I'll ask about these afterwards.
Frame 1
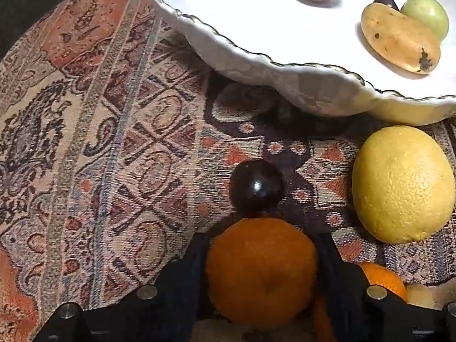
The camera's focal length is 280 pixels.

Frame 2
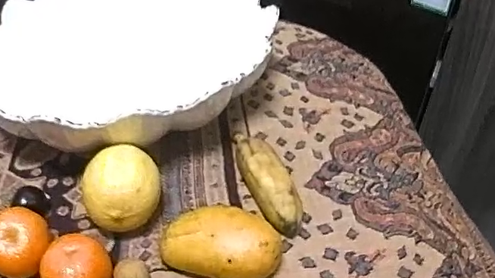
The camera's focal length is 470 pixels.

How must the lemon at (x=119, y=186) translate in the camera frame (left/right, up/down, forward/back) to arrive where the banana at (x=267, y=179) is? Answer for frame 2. right: 9.4cm, up: 0.5cm, forward: 3.6cm
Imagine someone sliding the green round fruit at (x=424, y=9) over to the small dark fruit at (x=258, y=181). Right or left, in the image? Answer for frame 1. left
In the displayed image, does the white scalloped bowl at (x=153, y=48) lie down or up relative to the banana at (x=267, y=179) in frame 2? up
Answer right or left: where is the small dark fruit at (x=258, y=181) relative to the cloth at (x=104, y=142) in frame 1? right
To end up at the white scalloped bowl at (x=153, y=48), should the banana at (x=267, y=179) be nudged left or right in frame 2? left
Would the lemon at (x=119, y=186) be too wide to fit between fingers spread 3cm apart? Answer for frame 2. yes
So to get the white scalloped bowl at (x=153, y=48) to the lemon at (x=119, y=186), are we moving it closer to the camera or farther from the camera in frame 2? closer
